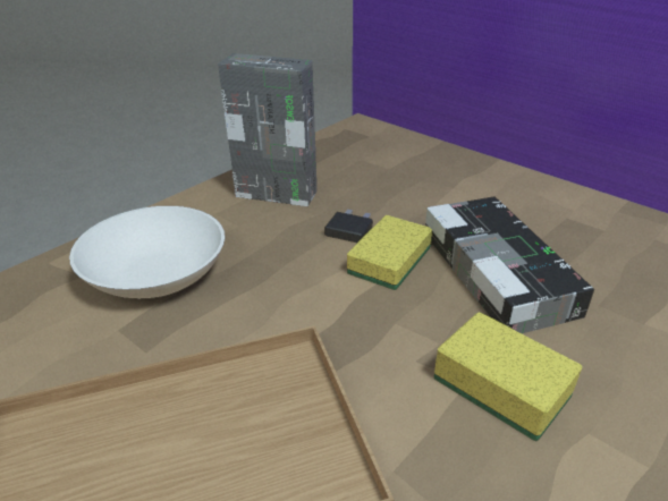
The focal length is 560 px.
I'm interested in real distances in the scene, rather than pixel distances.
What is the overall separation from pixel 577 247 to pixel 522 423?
27.4 centimetres

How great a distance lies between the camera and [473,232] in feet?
1.850

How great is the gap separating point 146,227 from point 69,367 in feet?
0.601

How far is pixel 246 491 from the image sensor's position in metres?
0.370

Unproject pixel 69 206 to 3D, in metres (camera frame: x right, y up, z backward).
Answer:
(-0.972, 0.158, -2.154)

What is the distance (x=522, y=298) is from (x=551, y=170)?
324 mm

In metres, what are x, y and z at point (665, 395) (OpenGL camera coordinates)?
(0.265, -0.115, -0.431)

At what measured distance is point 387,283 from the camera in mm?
547

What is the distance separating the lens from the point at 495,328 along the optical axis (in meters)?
0.448

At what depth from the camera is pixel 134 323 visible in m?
0.514

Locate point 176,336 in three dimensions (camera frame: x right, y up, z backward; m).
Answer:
(-0.137, -0.075, -0.499)

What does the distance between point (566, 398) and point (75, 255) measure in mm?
449

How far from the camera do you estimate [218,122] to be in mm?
2805

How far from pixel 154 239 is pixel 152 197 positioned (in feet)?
5.530

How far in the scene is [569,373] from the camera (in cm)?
40.5

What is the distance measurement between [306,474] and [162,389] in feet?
0.459

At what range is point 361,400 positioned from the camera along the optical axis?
0.434 metres

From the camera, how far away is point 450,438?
0.403 meters
